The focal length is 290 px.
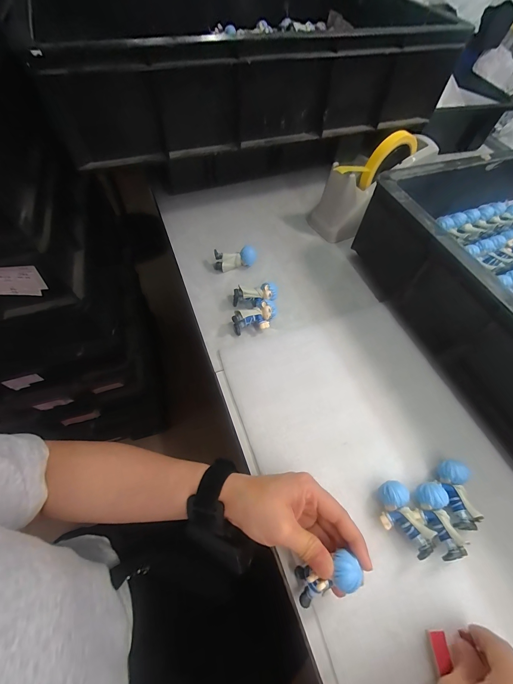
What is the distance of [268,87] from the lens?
388 millimetres

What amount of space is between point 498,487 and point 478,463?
0.092 ft

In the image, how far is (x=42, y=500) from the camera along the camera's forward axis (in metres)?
0.25

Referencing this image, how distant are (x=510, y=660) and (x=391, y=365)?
0.26m

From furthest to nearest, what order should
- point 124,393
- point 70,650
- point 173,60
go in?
1. point 124,393
2. point 173,60
3. point 70,650

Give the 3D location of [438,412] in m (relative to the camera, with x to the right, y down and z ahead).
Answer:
(0.217, 0.086, 0.336)

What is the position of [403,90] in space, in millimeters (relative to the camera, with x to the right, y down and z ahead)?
(231, -391, 475)

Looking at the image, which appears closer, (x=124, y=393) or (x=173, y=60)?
(x=173, y=60)

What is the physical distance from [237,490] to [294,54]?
0.50 meters

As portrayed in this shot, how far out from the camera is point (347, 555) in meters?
0.21

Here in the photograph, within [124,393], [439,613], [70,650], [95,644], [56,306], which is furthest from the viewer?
[124,393]

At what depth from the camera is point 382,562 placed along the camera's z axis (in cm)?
25.4

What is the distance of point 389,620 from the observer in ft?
0.76

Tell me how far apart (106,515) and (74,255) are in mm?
431

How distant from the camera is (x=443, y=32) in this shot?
1.383 ft

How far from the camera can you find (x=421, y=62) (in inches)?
17.61

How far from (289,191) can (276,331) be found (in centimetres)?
33.5

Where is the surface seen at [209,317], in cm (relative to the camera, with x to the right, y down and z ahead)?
(-6.5, -3.1, 40.4)

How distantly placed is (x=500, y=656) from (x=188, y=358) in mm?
1067

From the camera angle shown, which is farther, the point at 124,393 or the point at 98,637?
the point at 124,393

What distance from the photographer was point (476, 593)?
24.2 centimetres

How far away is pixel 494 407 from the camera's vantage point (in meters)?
0.32

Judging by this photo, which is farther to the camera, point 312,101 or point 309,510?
point 312,101
